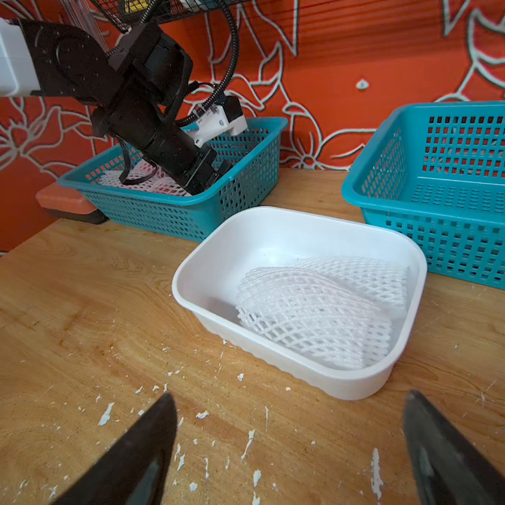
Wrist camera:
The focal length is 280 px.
- fingers to the white tray at (x=268, y=235) forward along the tool axis: 30.4 centimetres
- hand lateral shift for the white tray at (x=268, y=235): 3.7 centimetres to the left
